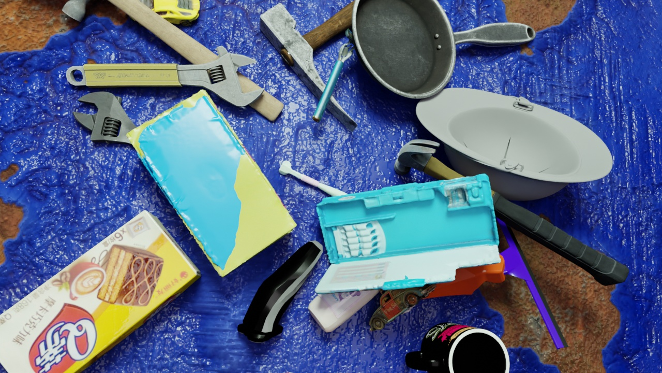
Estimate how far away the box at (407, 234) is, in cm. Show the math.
Opposite edges: (325, 247), (496, 225)
Real size ≈ 21.4 cm
Size in pixels = √((496 − 325)² + (247 − 225)²) = 172 px
Focal length ≈ 470 px
Distance from the camera = focal length × real size / size in pixels = 470 × 21.4 / 172 = 58.5 cm
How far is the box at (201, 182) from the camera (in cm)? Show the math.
Opposite edges: (162, 112), (258, 253)
Real size ≈ 22.6 cm
Size in pixels = √((258 − 162)² + (253 − 112)²) = 171 px
Distance from the camera = focal length × real size / size in pixels = 470 × 22.6 / 171 = 62.1 cm
